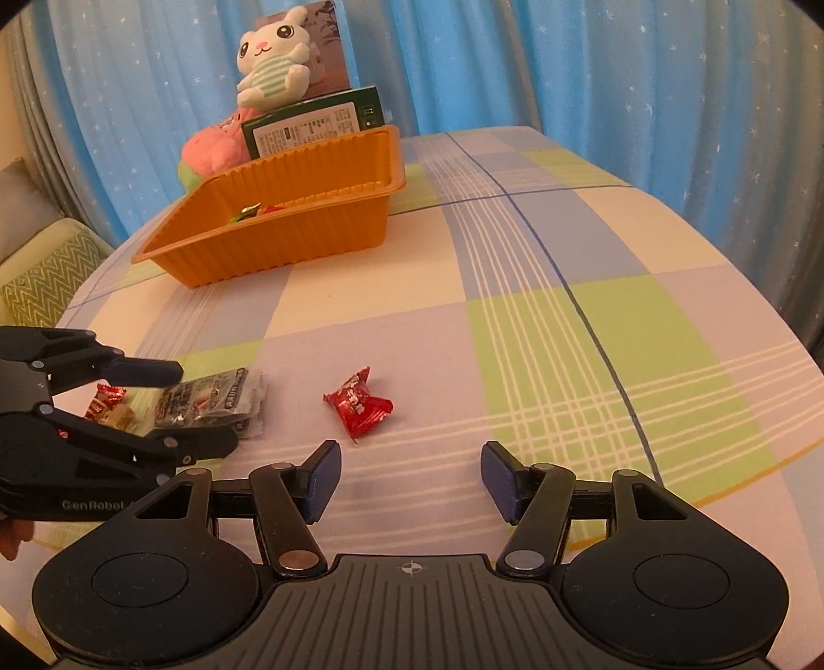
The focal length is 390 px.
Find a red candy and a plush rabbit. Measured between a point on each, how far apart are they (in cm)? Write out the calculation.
Red candy: at (359, 408), depth ≈ 18.8 cm
Plush rabbit: at (273, 54), depth ≈ 41.5 cm
Difference across the image ≈ 50.5 cm
Depth difference = 41.5 − 18.8 = 22.7 cm
Total distance = √(difference across the image² + depth difference²) = √(50.5² + 22.7²) = 55.4 cm
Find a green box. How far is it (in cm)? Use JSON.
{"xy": [353, 110], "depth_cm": 45.6}
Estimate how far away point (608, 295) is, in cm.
24.0
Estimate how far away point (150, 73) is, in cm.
69.1
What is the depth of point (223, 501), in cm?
8.1
